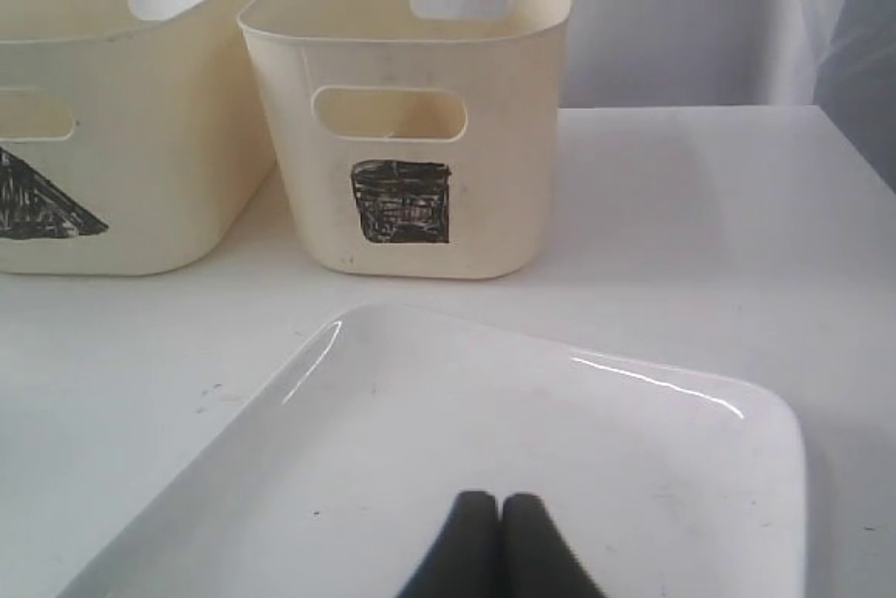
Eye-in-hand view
From fingertips to the large white rounded-square plate at (389, 450), what's the distance?
A) 3in
B) 5in
C) 18in
D) 9in
D
